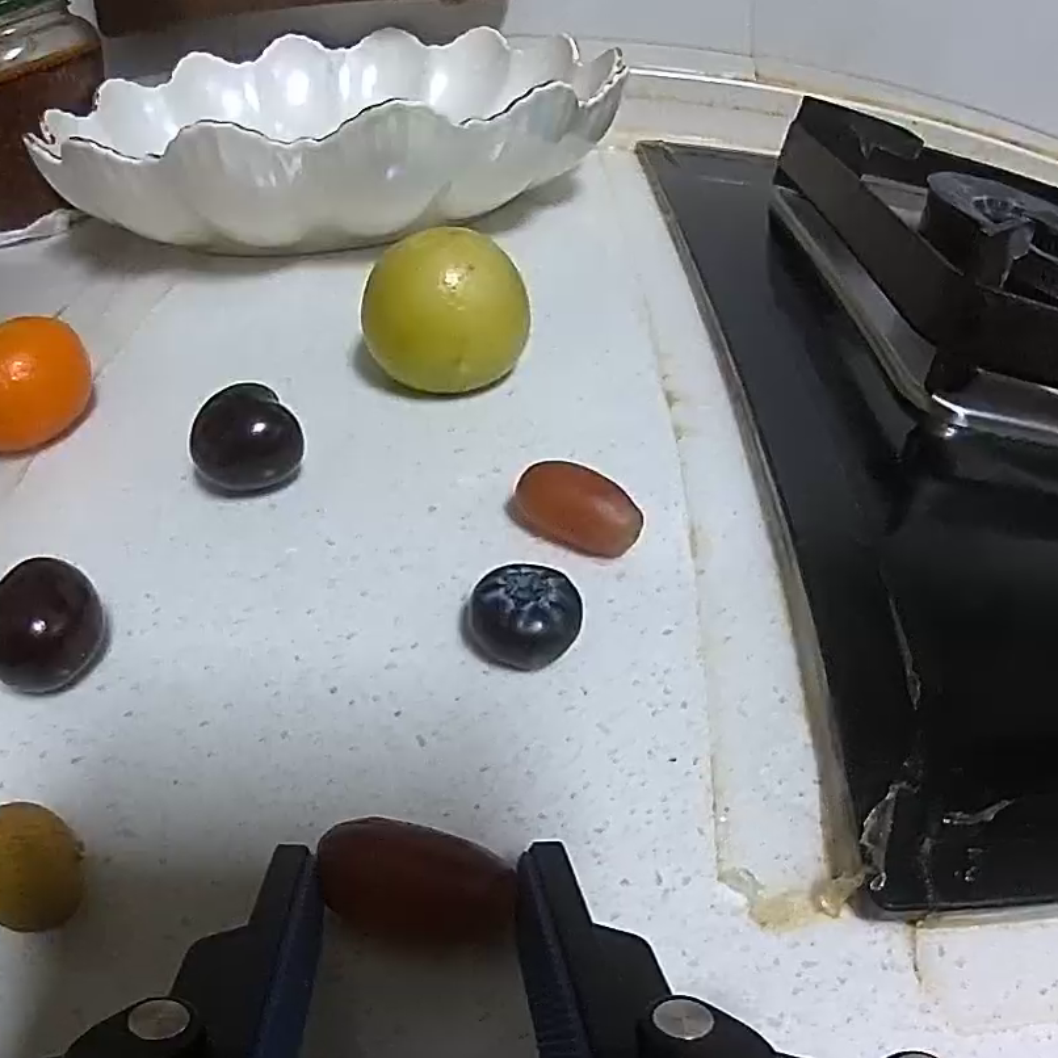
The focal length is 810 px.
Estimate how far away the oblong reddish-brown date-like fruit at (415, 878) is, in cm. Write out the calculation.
True span ≈ 1.9 cm
Endpoints: (402, 948), (426, 825)
Span in the image = √((426 - 402)² + (948 - 825)²) = 125 px
Depth = focal length × true span / span in the image = 810 × 1.9 / 125 = 12.3 cm
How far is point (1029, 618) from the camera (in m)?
0.150
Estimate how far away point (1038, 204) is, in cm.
24.3
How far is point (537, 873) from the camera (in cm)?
10.9
